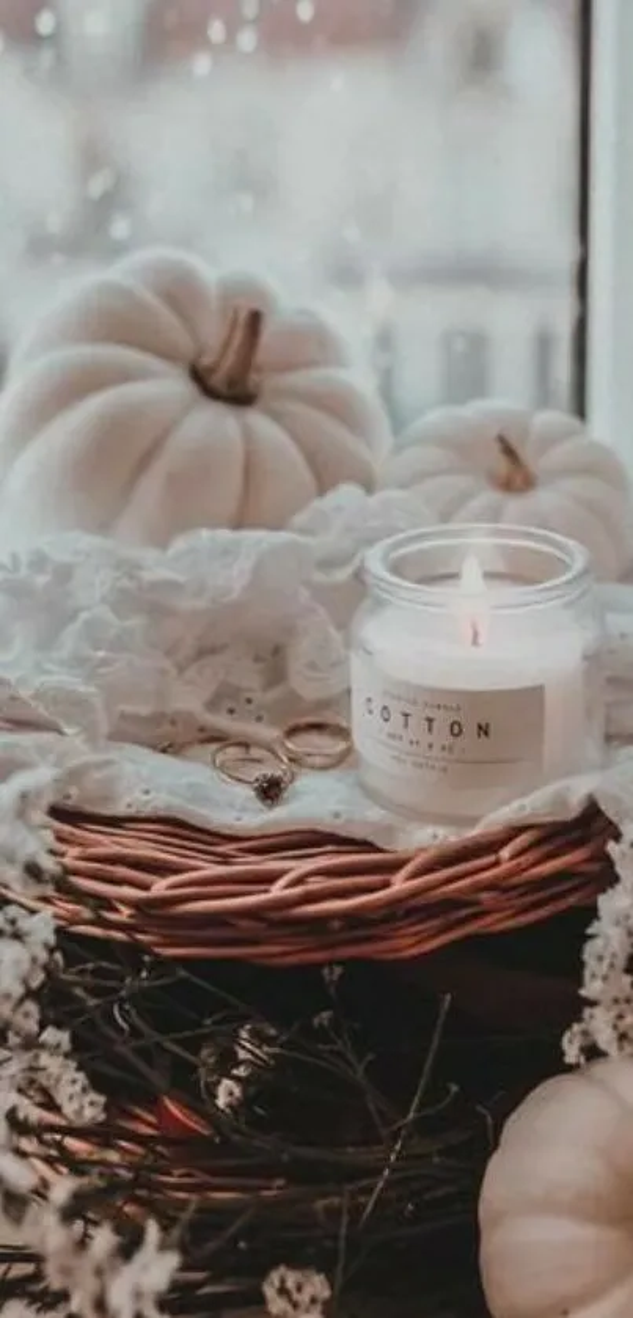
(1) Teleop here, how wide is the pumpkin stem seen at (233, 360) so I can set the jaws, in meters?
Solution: 0.02
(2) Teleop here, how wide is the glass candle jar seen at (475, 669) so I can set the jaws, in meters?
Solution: 0.08
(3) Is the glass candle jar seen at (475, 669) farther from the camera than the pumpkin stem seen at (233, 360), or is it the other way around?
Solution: pumpkin stem
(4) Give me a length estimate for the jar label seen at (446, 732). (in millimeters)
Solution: 59
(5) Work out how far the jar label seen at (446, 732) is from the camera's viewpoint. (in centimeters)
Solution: 98
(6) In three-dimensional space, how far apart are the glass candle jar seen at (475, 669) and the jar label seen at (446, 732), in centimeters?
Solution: 2
